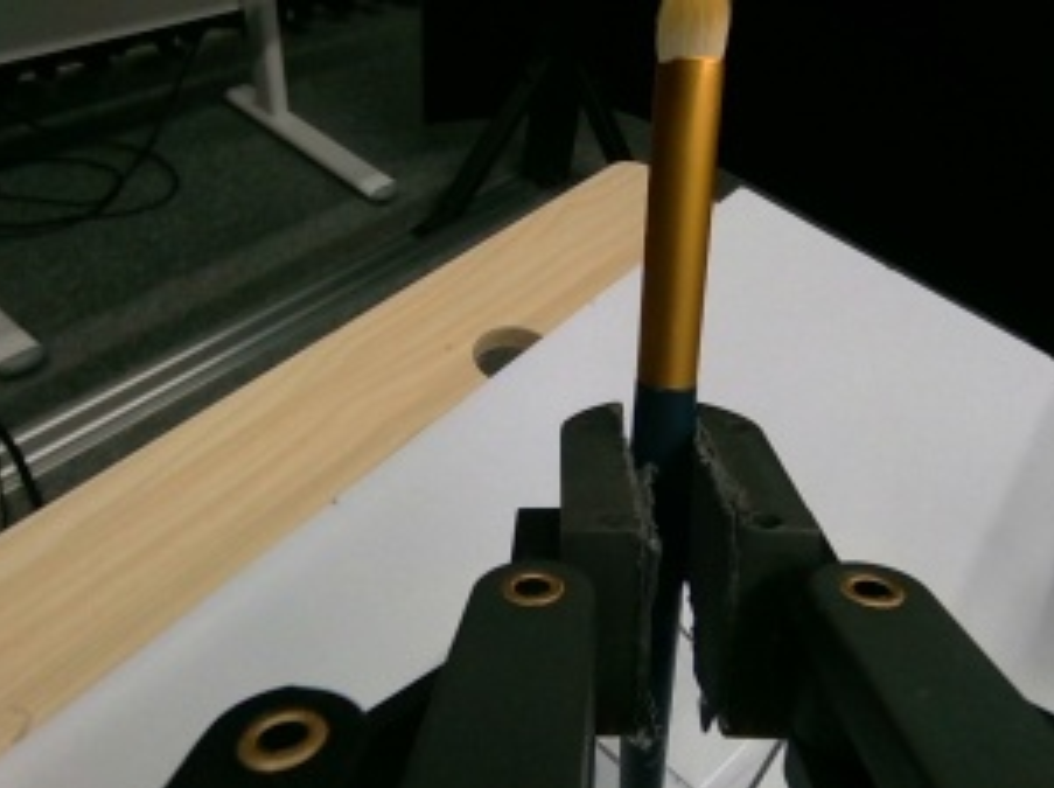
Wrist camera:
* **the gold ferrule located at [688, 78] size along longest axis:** 4 centimetres
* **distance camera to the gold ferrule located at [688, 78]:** 9 centimetres
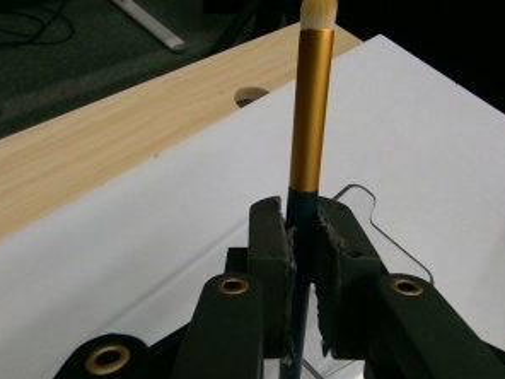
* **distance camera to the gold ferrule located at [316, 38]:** 9 centimetres
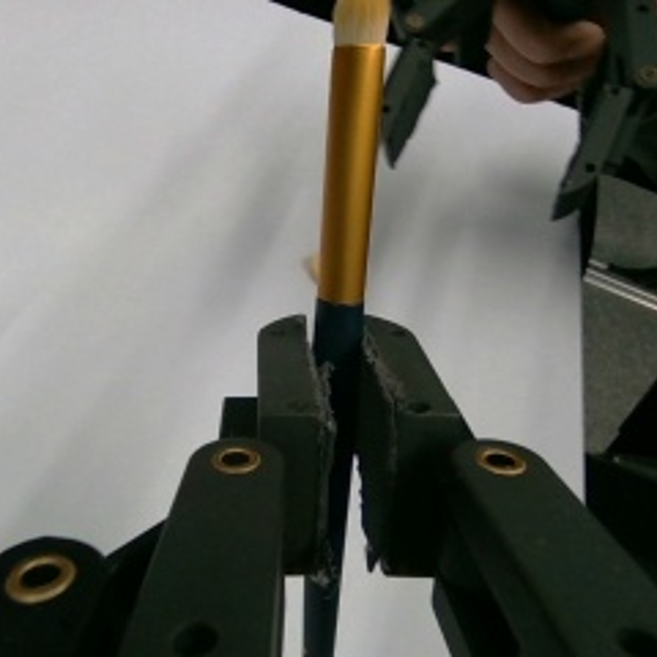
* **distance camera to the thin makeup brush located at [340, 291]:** 9 centimetres
